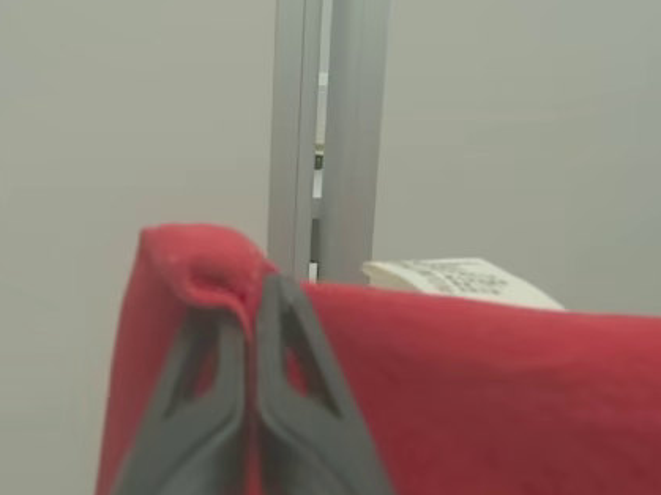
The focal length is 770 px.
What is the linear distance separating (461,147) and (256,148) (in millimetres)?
152

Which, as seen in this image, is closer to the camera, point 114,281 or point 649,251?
point 114,281

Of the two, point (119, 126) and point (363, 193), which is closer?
point (119, 126)

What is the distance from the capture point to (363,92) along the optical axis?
1.740 ft

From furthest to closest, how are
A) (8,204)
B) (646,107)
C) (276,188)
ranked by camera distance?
(646,107) → (276,188) → (8,204)

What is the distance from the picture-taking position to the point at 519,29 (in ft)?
1.838

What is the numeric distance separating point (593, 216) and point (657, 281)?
8.5cm

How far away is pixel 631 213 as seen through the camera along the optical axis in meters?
0.621

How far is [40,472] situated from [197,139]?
0.242 meters

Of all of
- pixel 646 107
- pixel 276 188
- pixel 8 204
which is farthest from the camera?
pixel 646 107

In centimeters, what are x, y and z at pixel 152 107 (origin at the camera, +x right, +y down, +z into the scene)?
(-11.2, -8.8, 47.8)

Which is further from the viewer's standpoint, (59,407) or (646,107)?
(646,107)

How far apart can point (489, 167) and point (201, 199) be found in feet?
0.703

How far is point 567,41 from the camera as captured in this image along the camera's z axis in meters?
0.574

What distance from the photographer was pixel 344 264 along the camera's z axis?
550 mm

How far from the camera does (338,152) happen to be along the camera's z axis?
21.00 inches

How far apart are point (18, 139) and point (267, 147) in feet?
0.523

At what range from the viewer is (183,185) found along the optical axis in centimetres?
49.5

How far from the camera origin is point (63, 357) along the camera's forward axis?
1.588ft

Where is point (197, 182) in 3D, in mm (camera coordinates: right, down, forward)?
(-86, -43, 499)

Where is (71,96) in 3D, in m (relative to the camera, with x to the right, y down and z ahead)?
(-0.157, -0.092, 0.458)

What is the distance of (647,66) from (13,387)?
51.1cm

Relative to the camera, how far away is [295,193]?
0.529m
